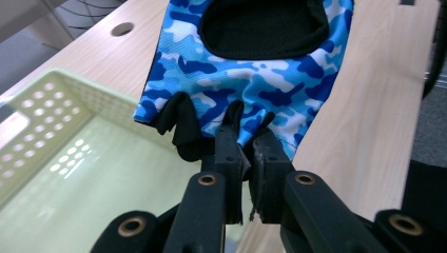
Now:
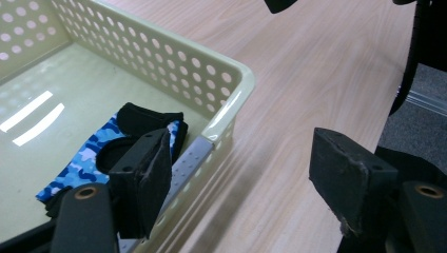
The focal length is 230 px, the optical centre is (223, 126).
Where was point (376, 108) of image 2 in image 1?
[397, 139]
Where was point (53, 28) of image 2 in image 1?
[77, 108]
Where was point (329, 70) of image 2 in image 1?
[341, 103]
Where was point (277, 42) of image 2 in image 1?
hidden
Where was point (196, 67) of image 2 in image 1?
hidden
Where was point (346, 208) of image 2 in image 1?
on the gripper
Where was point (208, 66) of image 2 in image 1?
hidden
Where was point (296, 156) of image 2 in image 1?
hidden
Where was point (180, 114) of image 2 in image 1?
hidden
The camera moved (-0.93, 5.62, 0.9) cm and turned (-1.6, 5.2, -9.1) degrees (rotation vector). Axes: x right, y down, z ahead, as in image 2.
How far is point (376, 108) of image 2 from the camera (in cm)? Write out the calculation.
In image 1: (397, 139)
Lens distortion: small
Corrected for the turn = (397, 139) rotated by (1.6, -5.2, 9.1) degrees = (362, 156)
Shift in y = 156 − 108 = 48 px
Pixels from centre = 156 − 126 = 30 px
Depth = (focal length × move down − pixels from centre × move ahead) ÷ shift = (230 × 5.62 − 30 × 0.9) ÷ 48 = (1292.6 − 27) ÷ 48 = 1265.6 ÷ 48 = 26.4 cm
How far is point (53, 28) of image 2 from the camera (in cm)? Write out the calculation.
In image 1: (77, 108)
Lens distortion: small
Corrected for the turn = (77, 108) rotated by (1.6, -5.2, 9.1) degrees = (51, 74)
Shift in y = 74 − 28 = 46 px
Pixels from centre = 74 − 126 = -52 px
Depth = (focal length × move down − pixels from centre × move ahead) ÷ shift = (230 × 5.62 − (-52) × 0.9) ÷ 46 = (1292.6 − (-46.8)) ÷ 46 = 1339.4 ÷ 46 = 29.1 cm
